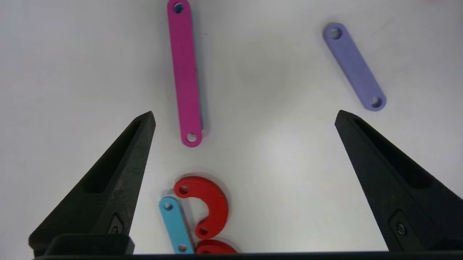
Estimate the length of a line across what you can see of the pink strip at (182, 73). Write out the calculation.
Real span ≈ 2.0 cm
Opposite edges: (174, 74), (196, 72)
Span in pixels = √((196 - 174)² + (74 - 72)²) = 22 px
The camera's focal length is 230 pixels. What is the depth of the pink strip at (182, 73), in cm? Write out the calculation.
Distance from the camera = focal length · real span / span in pixels = 230 · 2.0 / 22 = 20.9 cm
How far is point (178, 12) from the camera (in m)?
0.202
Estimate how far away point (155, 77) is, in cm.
22.6
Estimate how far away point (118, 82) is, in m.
0.230
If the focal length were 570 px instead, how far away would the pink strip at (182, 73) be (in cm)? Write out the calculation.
Distance from the camera = focal length · real span / span in pixels = 570 · 2.0 / 22 = 51.8 cm
